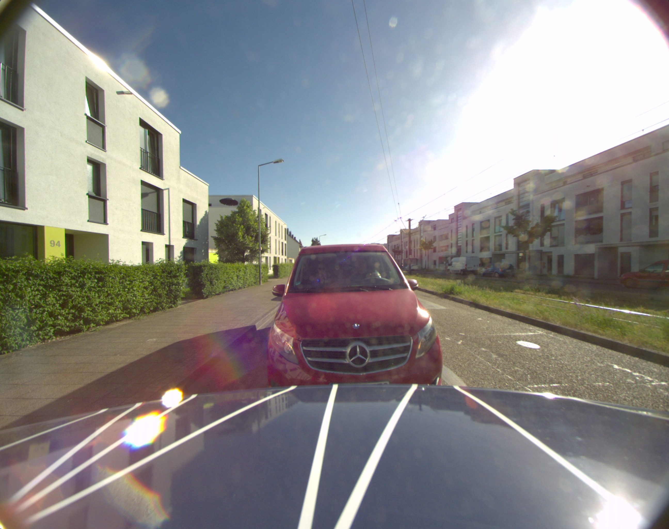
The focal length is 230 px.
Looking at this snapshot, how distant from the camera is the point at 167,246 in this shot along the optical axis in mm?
12481

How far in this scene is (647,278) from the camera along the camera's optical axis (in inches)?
524

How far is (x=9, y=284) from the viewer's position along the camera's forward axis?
3734 mm

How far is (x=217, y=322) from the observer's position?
6.52 metres

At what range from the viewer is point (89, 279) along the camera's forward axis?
4.94 meters

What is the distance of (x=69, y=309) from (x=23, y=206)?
4.97 m

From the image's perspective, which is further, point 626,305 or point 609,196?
point 609,196

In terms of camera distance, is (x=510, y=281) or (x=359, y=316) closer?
(x=359, y=316)

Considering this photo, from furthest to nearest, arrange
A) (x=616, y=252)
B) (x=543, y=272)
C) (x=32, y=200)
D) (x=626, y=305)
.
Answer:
(x=543, y=272) > (x=616, y=252) > (x=626, y=305) > (x=32, y=200)

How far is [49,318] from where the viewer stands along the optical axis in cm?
432

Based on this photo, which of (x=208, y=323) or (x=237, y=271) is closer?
(x=208, y=323)

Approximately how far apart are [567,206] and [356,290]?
33.3 metres

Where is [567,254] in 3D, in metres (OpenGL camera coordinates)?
(25.05, 1.41, -25.39)

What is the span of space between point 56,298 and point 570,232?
36.9 m

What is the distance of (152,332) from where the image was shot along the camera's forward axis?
5508mm

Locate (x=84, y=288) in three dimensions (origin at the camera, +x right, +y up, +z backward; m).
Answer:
(-5.25, -0.44, -4.90)

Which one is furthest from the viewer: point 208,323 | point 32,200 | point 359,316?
point 32,200

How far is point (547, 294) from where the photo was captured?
10.9m

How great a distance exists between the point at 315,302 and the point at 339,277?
3.03 metres

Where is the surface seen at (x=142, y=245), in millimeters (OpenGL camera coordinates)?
(-9162, 1020, -11103)

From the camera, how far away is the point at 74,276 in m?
4.64

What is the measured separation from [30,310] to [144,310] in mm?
2572

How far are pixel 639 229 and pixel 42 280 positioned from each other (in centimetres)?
3410
